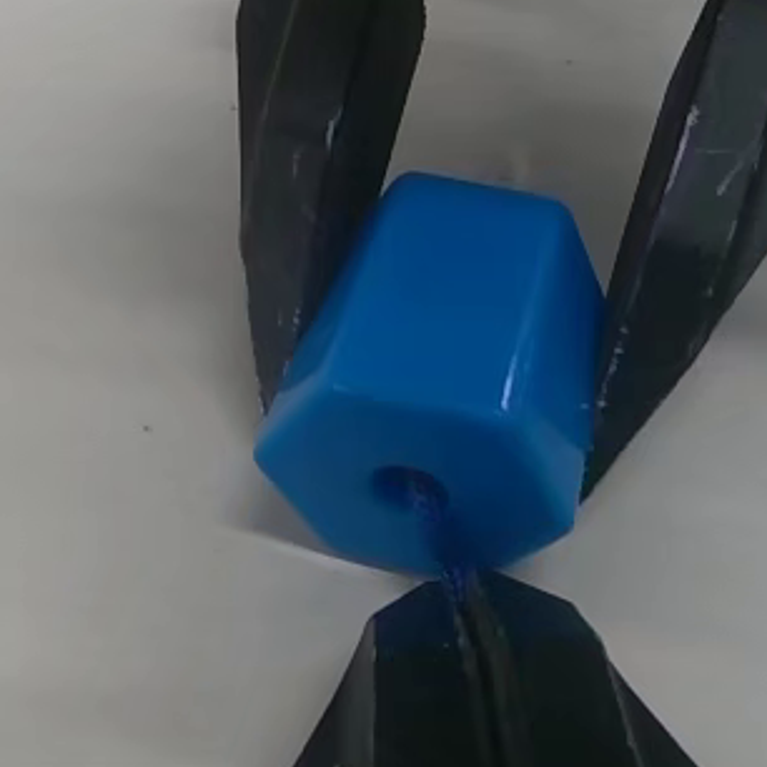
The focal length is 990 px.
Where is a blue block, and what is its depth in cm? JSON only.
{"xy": [442, 364], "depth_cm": 9.0}
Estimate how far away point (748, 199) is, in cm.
9.3
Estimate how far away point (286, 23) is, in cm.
9.8
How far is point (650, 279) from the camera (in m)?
0.095
